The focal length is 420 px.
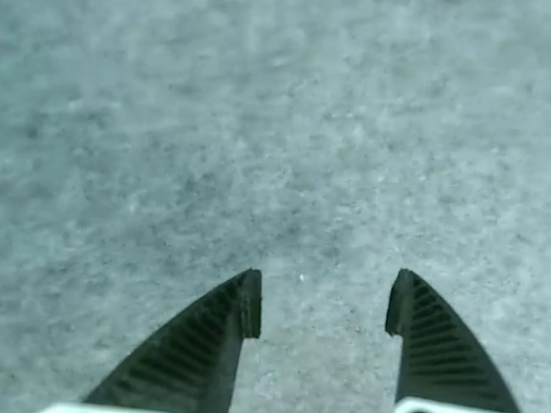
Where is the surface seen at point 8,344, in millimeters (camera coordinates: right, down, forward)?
(-90, 47, 148)

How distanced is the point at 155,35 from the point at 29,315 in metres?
0.100

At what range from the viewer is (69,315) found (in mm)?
145

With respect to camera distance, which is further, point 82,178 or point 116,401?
point 82,178

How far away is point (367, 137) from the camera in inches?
5.22

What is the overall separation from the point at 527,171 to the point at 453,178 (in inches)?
0.95

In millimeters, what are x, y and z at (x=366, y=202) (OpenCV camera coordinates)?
(30, -1, 137)

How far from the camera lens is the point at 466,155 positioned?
0.133 m

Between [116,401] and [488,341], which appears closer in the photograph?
[116,401]

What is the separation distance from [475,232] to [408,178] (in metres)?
0.029

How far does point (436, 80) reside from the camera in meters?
0.129

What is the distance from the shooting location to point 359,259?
14.0 cm

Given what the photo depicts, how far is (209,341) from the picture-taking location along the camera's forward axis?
0.098 m

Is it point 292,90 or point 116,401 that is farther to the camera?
point 292,90

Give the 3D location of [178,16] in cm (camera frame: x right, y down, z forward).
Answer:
(-2.9, -5.6, 12.7)

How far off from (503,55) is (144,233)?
0.125 m

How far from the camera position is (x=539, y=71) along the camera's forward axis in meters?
0.129

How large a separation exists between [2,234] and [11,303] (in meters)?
0.024

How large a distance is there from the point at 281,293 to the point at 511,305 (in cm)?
7.8

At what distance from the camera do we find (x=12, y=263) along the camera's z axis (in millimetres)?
142

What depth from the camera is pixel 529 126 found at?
0.132 m
